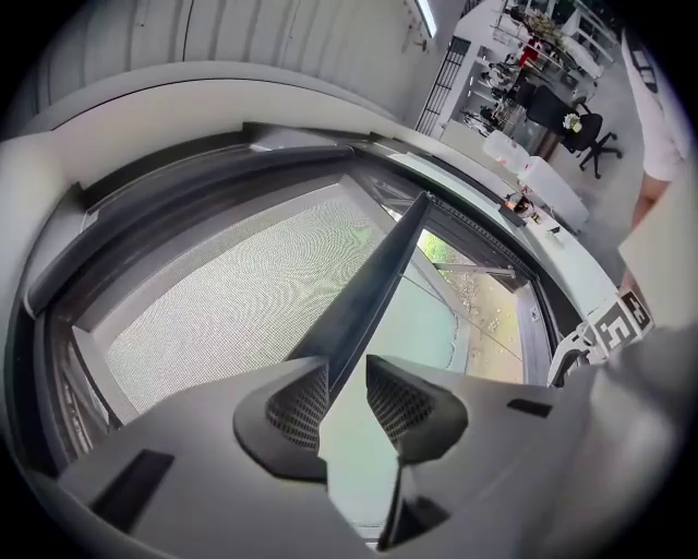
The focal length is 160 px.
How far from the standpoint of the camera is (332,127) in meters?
1.208

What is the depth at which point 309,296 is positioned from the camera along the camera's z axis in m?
0.336

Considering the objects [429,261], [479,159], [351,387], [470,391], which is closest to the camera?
[470,391]

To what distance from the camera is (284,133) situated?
575mm

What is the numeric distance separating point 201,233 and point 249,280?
127 millimetres

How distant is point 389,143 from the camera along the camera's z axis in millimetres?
1713

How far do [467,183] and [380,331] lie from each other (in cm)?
206.2

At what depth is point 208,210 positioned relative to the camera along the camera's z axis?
21.9 cm

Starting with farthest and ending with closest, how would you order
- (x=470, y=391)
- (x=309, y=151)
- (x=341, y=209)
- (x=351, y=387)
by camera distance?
(x=341, y=209)
(x=309, y=151)
(x=351, y=387)
(x=470, y=391)

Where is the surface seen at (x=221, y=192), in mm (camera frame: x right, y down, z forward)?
(-213, -145, 222)

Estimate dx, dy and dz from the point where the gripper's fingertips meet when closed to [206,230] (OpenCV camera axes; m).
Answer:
(-0.267, -0.140, 0.134)

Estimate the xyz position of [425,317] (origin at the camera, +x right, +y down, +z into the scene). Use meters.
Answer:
(0.263, 0.132, 0.510)

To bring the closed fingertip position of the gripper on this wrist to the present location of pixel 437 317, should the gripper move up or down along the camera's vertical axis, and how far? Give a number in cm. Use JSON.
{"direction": "down", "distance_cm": 9.1}

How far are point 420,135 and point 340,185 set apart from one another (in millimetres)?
2835

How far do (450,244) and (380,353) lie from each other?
445mm

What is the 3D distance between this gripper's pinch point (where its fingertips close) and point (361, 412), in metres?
0.285

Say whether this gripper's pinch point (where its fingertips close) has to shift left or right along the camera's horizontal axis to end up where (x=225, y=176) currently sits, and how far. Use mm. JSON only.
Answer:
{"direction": "left", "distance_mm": 214}

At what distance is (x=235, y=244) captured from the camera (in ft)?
0.952

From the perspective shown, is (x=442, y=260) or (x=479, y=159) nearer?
(x=442, y=260)

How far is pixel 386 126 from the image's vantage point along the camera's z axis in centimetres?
190.7

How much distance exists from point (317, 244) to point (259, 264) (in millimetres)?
153

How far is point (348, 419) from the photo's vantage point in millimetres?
265

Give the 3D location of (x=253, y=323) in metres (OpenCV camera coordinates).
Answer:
(-0.163, 0.081, 0.260)

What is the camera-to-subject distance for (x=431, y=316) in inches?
20.76

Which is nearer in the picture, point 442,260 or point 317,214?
point 317,214

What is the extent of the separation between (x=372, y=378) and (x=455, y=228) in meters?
0.546

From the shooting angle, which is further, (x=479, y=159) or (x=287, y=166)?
(x=479, y=159)
